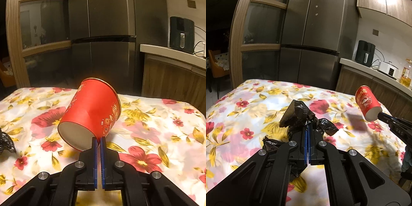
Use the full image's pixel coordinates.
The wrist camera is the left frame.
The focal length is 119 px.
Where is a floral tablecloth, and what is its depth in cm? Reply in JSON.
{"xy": [166, 121], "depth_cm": 26.6}
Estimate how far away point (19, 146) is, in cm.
19.3
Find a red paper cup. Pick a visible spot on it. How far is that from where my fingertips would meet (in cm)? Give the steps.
Where the fingertips would meet: pixel (99, 145), depth ≈ 12.9 cm
Red paper cup: pixel (91, 111), depth ≈ 12.9 cm
Forward = object depth - fingertip depth = 12.9 - 12.9 = 0.0 cm
Right of the fingertips ≈ -0.8 cm
Down from the fingertips ≈ -3.7 cm
Total distance = √(forward² + right² + down²) = √(0.0² + (-0.8)² + (-3.7)²) = 3.8 cm
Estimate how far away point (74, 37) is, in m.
0.937
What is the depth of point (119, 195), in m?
0.123
